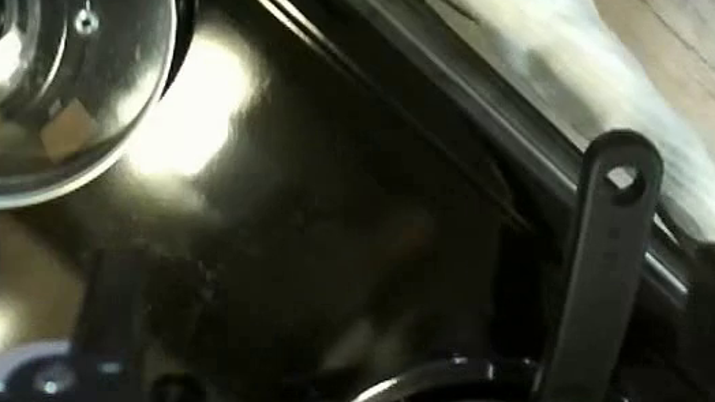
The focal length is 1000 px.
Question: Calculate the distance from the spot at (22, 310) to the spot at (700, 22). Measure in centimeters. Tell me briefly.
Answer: Estimated: 113 cm.

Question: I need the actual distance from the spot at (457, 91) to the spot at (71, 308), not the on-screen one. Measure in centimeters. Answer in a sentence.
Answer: It comes to 25 cm.

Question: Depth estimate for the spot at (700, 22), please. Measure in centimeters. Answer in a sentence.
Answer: It's roughly 143 cm from the lens.

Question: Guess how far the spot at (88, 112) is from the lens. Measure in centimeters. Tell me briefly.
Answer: Maybe 51 cm.

